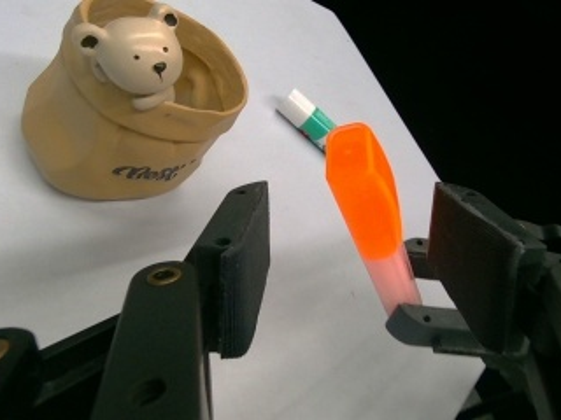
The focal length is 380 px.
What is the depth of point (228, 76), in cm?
19.9
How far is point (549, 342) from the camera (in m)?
0.071
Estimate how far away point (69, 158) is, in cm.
16.5
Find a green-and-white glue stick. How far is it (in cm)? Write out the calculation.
Pixel: (307, 119)
Edges: (296, 127), (315, 106)
Size in the image = sqrt((315 - 296)^2 + (127 - 106)^2) = 28 px
Actual size ≈ 2.4 cm
Depth = focal length * actual size / size in the image = 380 * 2.4 / 28 = 32.6 cm
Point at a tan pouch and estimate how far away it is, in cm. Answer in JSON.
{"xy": [128, 132], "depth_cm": 15.6}
